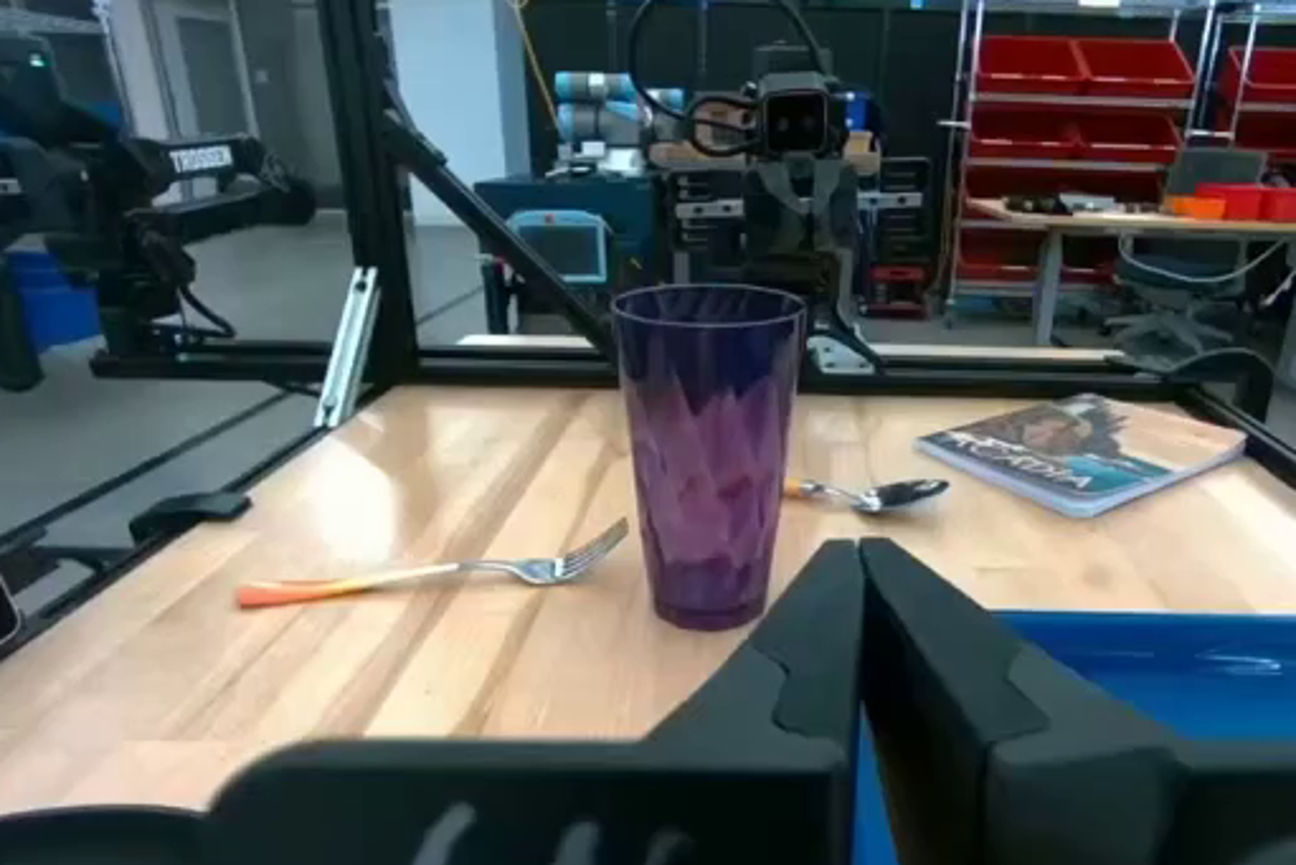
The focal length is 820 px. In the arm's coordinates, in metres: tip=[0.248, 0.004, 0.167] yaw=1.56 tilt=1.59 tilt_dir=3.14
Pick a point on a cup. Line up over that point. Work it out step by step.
Cup: pixel (708, 336)
Where the gripper would land: below the image
Offset right in the image ≈ -0.038 m
Offset up in the image ≈ 0.236 m
Image right, in the arm's axes = (cos(yaw), sin(yaw)) = (cos(1.56), sin(1.56)) = (0.011, 1.000)
Image up, in the arm's axes = (-sin(yaw), cos(yaw)) = (-1.000, 0.011)
Move = offset right × image right + offset up × image up = -0.038 × (0.011, 1.000) + 0.236 × (-1.000, 0.011) = (-0.236, -0.035) m
New position = tip + move = (0.248, 0.004) + (-0.236, -0.035) = (0.012, -0.031) m
Distance to move = √((-0.236)² + (-0.035)²) = 0.239 m
Lined up before moving (within 0.02 m)? 0.239 ≥ 0.02, so no
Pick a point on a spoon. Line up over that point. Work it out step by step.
Spoon: pixel (888, 498)
Where the gripper would land: below the image
Offset right in the image ≈ 0.064 m
Offset up in the image ≈ 0.382 m
Image right, in the arm's axes = (cos(yaw), sin(yaw)) = (cos(1.56), sin(1.56)) = (0.011, 1.000)
Image up, in the arm's axes = (-sin(yaw), cos(yaw)) = (-1.000, 0.011)
Move = offset right × image right + offset up × image up = 0.064 × (0.011, 1.000) + 0.382 × (-1.000, 0.011) = (-0.381, 0.068) m
New position = tip + move = (0.248, 0.004) + (-0.381, 0.068) = (-0.133, 0.072) m
Distance to move = √((-0.381)² + 0.068²) = 0.387 m
Lined up before moving (within 0.02 m)? 0.387 ≥ 0.02, so no
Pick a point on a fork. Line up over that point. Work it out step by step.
Fork: pixel (556, 569)
Where the gripper would land: below the image
Offset right in the image ≈ -0.127 m
Offset up in the image ≈ 0.300 m
Image right, in the arm's axes = (cos(yaw), sin(yaw)) = (cos(1.56), sin(1.56)) = (0.011, 1.000)
Image up, in the arm's axes = (-sin(yaw), cos(yaw)) = (-1.000, 0.011)
Move = offset right × image right + offset up × image up = -0.127 × (0.011, 1.000) + 0.300 × (-1.000, 0.011) = (-0.301, -0.124) m
New position = tip + move = (0.248, 0.004) + (-0.301, -0.124) = (-0.053, -0.120) m
Distance to move = √((-0.301)² + (-0.124)²) = 0.326 m
Lined up before moving (within 0.02 m)? 0.326 ≥ 0.02, so no
